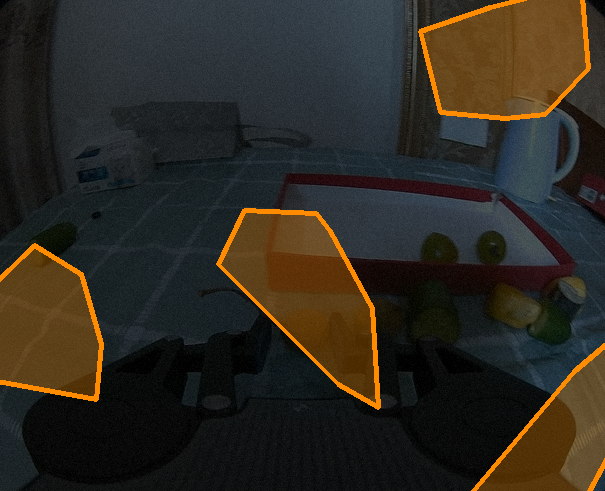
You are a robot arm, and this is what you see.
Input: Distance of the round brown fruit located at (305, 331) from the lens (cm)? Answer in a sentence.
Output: The z-distance from the camera to the round brown fruit located at (305, 331) is 14.0 centimeters.
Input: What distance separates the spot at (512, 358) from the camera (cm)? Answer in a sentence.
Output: The spot at (512, 358) has a depth from the camera of 14.6 centimeters.
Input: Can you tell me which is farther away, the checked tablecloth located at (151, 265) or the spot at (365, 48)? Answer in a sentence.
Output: Comparing the checked tablecloth located at (151, 265) with the spot at (365, 48), the object at greater depth is the spot at (365, 48).
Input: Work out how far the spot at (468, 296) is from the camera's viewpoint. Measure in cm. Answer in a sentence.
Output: The distance from the camera to the spot at (468, 296) is 20.3 centimeters.
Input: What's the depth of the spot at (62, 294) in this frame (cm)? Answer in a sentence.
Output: The camera is separated from the spot at (62, 294) by 18.2 centimeters.
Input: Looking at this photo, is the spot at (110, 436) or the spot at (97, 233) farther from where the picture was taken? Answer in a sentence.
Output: In this photo, of the spot at (110, 436) and the spot at (97, 233), the more distant one is the spot at (97, 233).
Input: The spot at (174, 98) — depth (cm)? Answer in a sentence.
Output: The camera is separated from the spot at (174, 98) by 71.2 centimeters.
